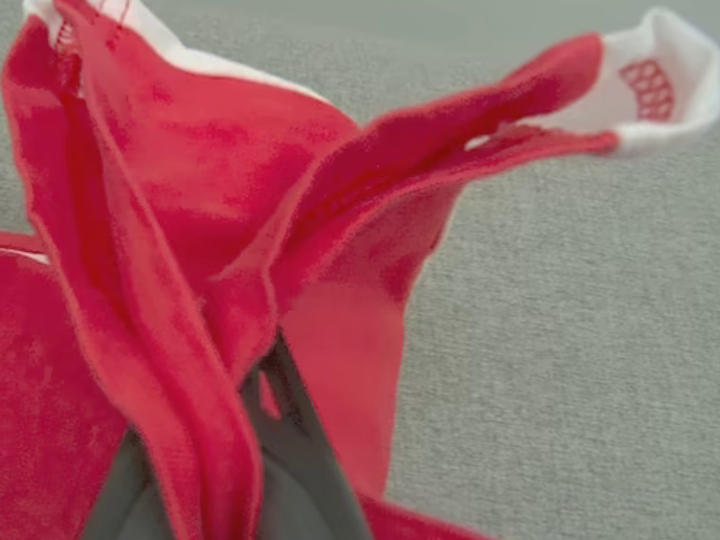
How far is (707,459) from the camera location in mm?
257

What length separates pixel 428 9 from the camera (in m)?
0.663

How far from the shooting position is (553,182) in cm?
30.6

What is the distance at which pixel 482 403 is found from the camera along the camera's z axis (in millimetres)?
235

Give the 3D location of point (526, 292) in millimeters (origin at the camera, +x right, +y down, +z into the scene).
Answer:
(56, 8, 266)

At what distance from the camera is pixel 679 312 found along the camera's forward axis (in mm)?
289

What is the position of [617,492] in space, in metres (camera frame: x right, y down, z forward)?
(0.077, 0.068, 0.236)

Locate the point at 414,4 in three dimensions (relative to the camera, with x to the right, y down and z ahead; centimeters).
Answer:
(4.7, -23.8, 65.8)

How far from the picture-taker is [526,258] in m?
0.275

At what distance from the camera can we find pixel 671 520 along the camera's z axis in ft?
0.782

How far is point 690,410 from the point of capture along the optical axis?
265mm

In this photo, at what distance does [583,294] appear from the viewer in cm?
27.6
